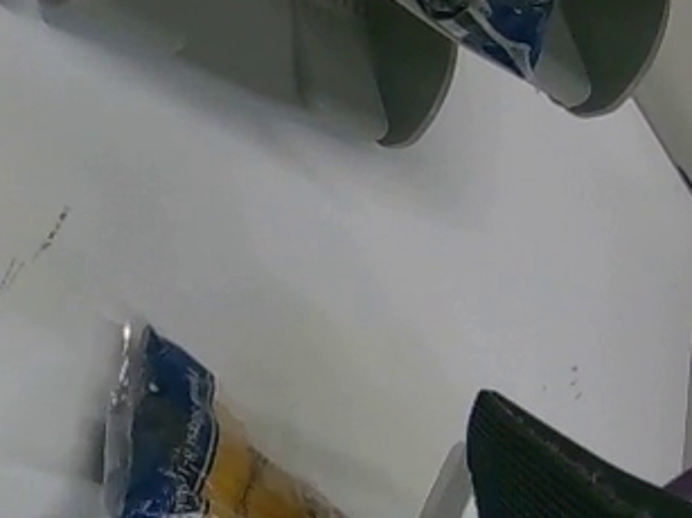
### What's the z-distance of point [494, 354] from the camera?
0.596 meters

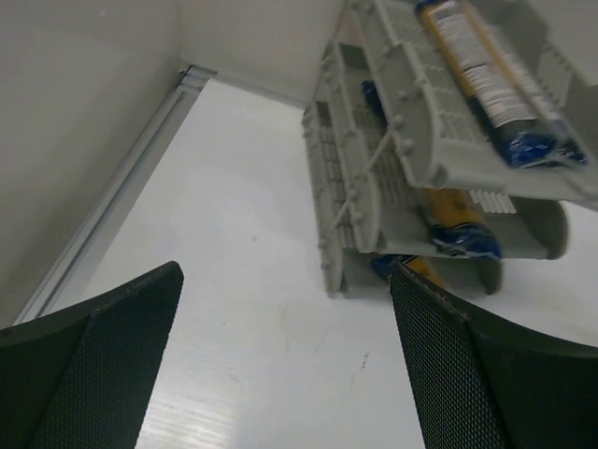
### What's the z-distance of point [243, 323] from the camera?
0.402 meters

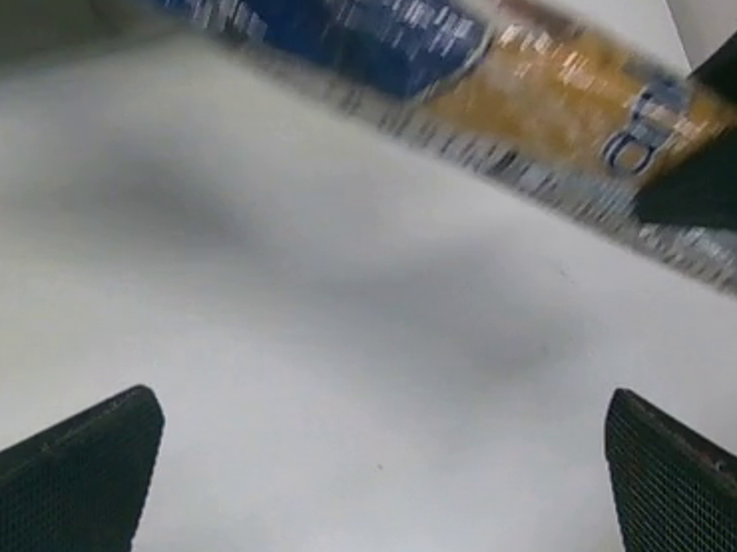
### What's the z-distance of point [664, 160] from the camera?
0.234 meters

